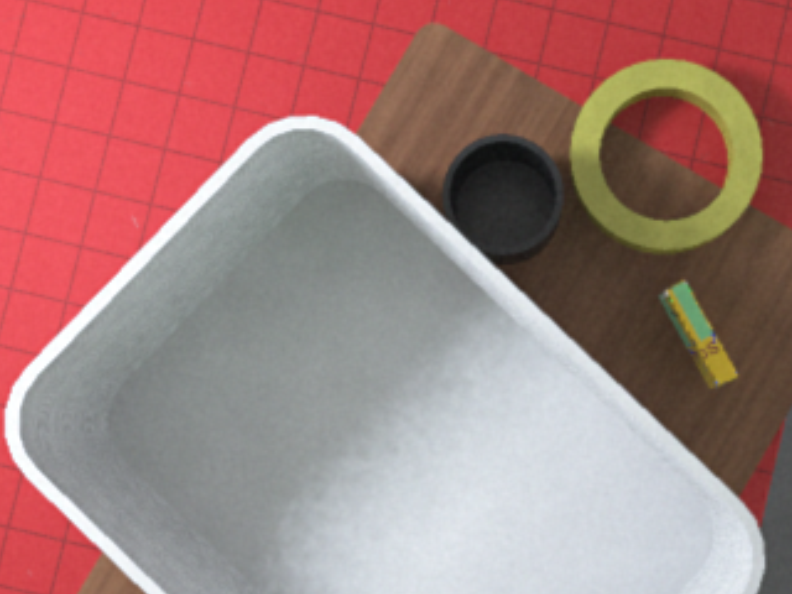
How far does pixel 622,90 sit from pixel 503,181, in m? Roughly 0.09 meters.
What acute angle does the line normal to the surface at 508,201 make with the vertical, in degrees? Roughly 0 degrees.
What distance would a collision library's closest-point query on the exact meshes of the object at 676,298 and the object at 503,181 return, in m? Roughly 0.07 meters.
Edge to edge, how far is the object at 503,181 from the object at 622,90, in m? Roughly 0.01 meters.
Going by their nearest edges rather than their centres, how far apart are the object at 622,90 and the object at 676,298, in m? Roughly 0.02 meters.
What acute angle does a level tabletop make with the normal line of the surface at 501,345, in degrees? Roughly 90 degrees.
